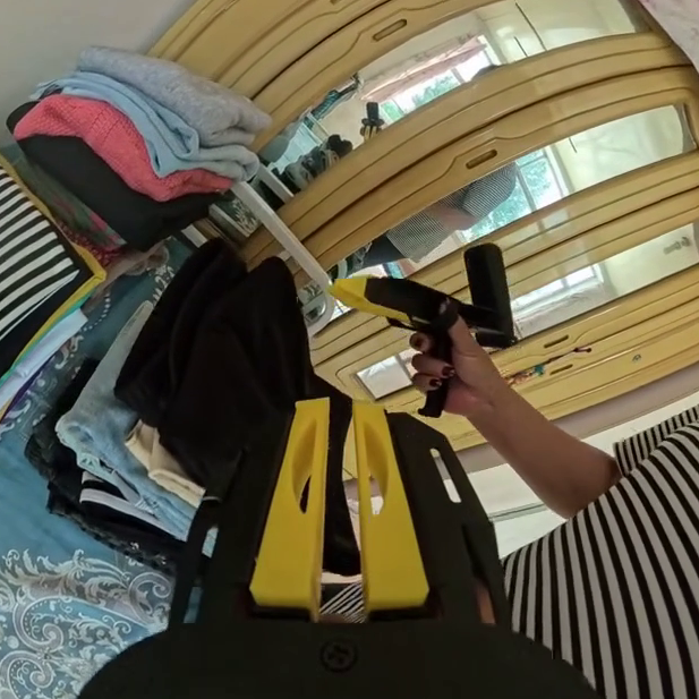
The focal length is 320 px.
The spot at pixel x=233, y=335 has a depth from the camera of 0.260 metres.
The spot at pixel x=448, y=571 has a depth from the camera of 0.058 metres.
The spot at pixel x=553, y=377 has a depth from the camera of 1.040 metres.
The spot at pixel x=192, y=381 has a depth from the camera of 0.218 metres.
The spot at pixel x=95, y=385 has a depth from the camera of 0.193 metres.
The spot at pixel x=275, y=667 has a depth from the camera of 0.034 metres.
